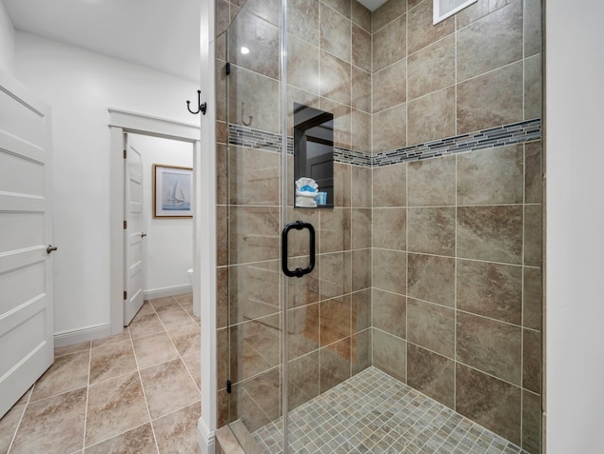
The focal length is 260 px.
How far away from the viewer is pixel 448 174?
1.49 meters

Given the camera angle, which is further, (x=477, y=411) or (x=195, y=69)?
(x=195, y=69)

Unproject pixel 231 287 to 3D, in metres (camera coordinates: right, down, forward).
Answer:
(-0.34, 0.30, 1.27)

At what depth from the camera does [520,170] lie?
1.21 metres

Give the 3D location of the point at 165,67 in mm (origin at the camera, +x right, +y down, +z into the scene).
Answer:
(-1459, -1701, 2789)

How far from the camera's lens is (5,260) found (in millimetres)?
1561

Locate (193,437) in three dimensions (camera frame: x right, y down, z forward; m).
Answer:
(-0.57, 1.11, 1.38)

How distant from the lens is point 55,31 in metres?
2.24

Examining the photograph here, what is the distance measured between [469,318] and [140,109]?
132 inches

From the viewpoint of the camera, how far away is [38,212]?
190 centimetres

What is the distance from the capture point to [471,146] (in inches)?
54.7

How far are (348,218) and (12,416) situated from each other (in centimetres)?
229

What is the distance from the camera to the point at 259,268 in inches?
49.4

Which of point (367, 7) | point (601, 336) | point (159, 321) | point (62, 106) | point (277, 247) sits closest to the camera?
point (601, 336)

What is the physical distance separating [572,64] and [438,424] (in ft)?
5.63

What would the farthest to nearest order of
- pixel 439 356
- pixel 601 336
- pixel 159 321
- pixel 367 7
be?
pixel 159 321 → pixel 367 7 → pixel 439 356 → pixel 601 336

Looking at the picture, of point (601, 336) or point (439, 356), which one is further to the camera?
point (439, 356)

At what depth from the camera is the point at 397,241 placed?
1.75 meters

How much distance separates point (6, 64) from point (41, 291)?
68.7 inches

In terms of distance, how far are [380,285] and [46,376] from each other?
2493 mm

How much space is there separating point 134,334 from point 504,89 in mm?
3363

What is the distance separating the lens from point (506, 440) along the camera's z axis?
1.26 meters

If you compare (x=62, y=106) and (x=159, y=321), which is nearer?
(x=62, y=106)
